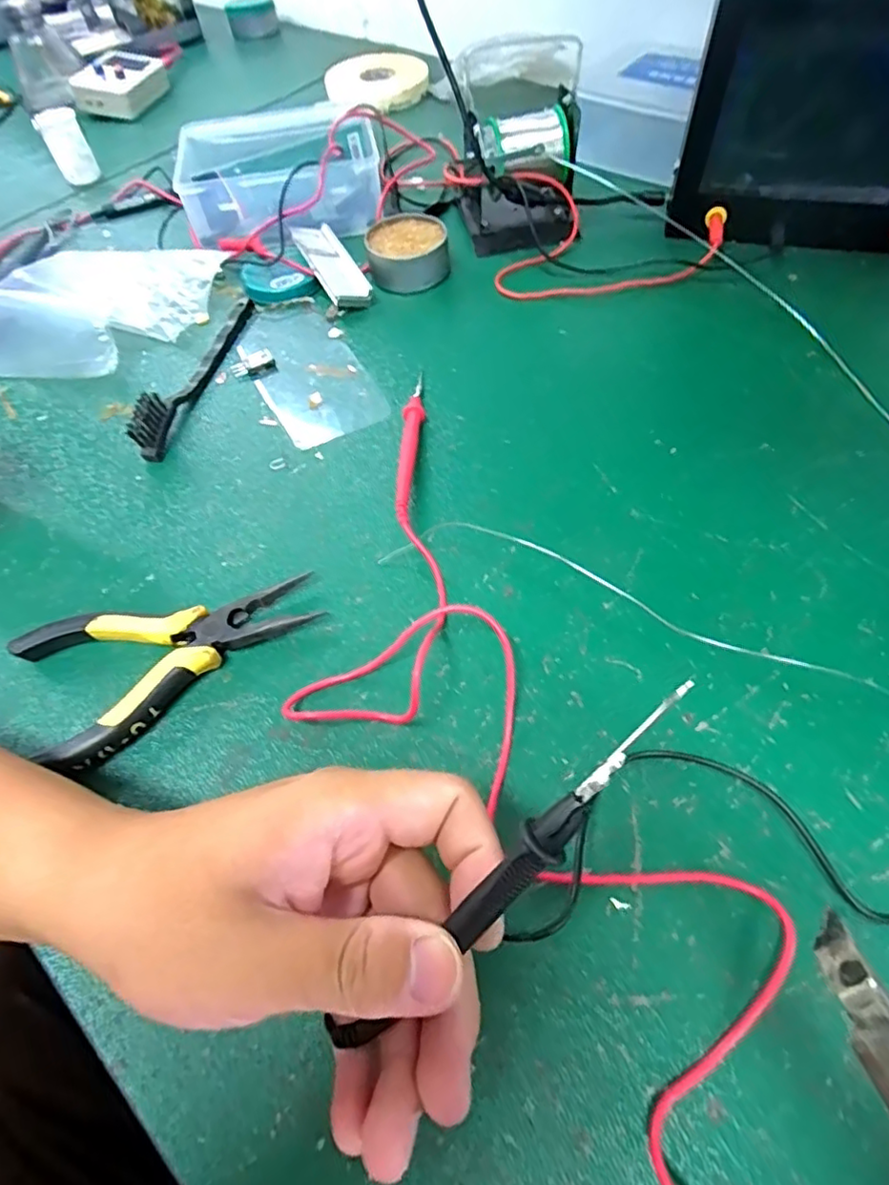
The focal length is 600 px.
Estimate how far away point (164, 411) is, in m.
0.411
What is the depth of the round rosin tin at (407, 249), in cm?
48.2
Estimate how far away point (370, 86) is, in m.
0.665
